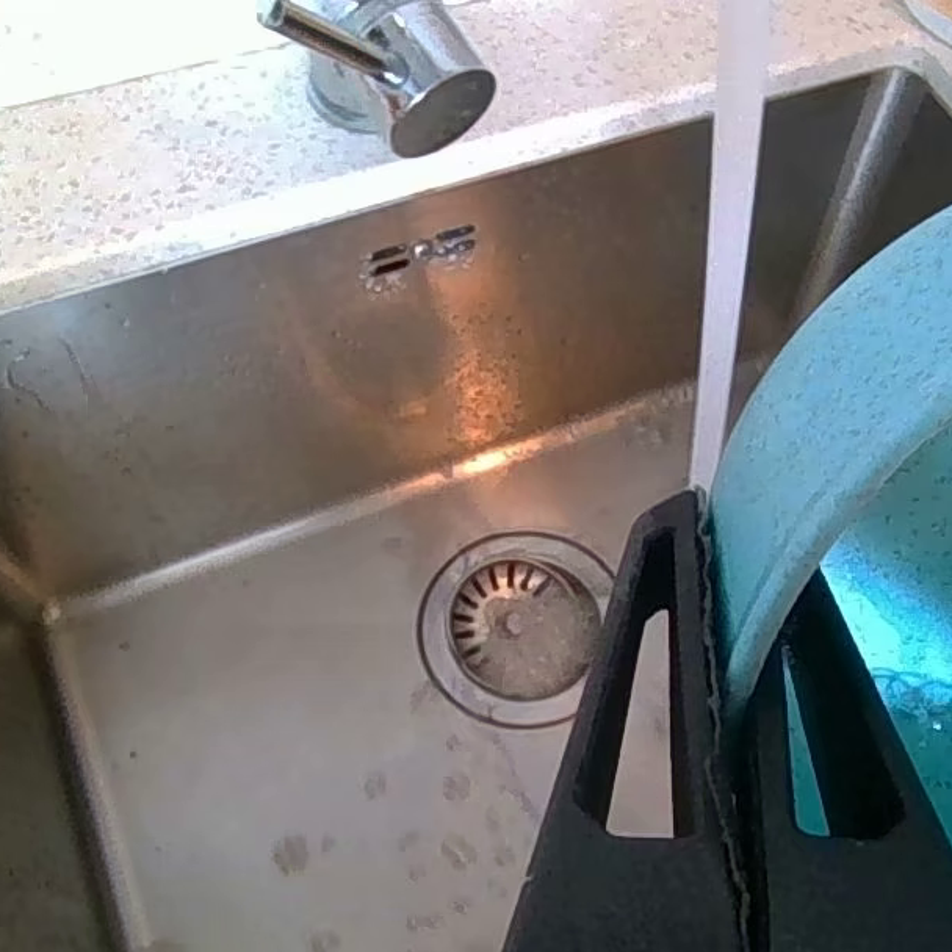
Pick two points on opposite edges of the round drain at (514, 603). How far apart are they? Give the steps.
Physical span ~ 11.3 cm
Opposite edges: (485, 720), (532, 533)
Span in the image = sqrt((532 - 485)**2 + (720 - 533)**2) = 193 px
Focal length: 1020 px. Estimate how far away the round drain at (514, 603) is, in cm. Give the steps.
Distance = focal length * physical span / span in the image = 1020 * 11.3 / 193 = 59.7 cm
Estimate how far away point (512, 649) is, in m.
0.564
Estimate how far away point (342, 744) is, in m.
0.533
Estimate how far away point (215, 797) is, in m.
0.515
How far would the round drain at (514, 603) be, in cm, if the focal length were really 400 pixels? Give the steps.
Distance = focal length * physical span / span in the image = 400 * 11.3 / 193 = 23.4 cm
